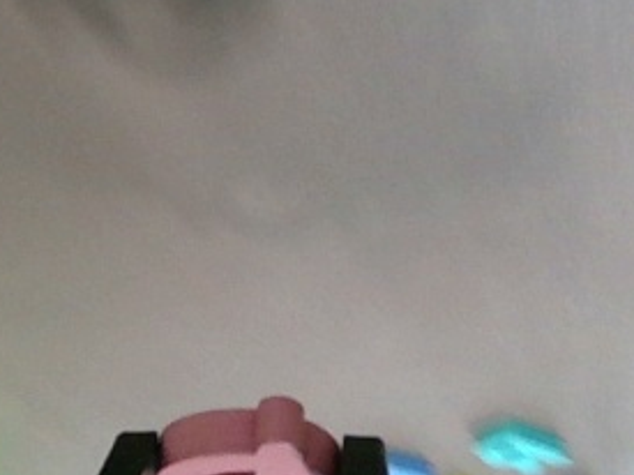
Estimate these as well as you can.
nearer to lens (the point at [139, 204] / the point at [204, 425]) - the point at [204, 425]
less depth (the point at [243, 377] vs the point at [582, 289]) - the point at [582, 289]
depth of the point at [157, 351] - 31.3 cm
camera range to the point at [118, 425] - 36.8 cm
